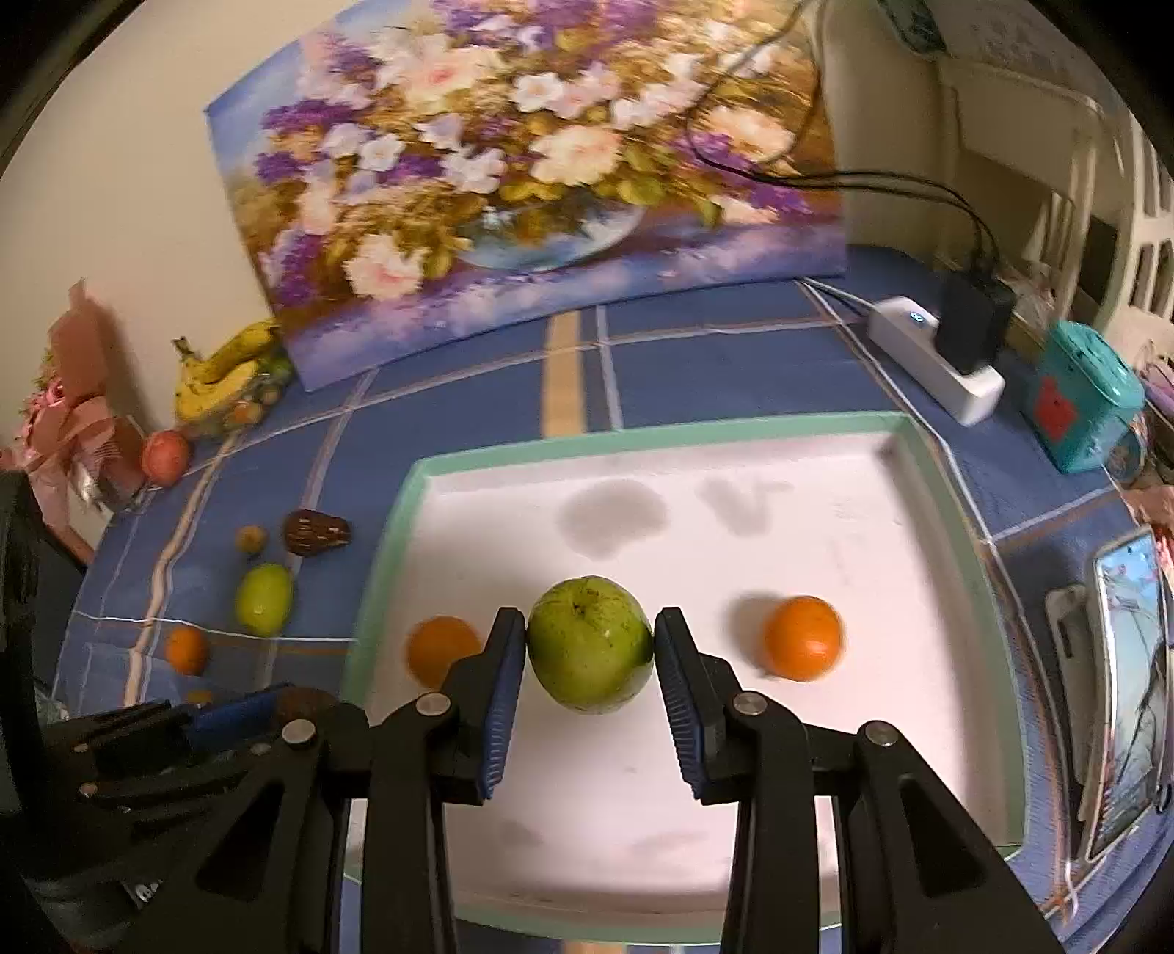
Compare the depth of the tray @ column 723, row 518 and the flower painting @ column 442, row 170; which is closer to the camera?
The tray.
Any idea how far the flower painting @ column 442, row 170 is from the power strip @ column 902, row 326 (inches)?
16 in.
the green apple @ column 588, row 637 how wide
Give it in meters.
0.03 m.
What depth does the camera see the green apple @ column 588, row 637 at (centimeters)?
11 cm.
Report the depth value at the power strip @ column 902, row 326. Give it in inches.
10 in.
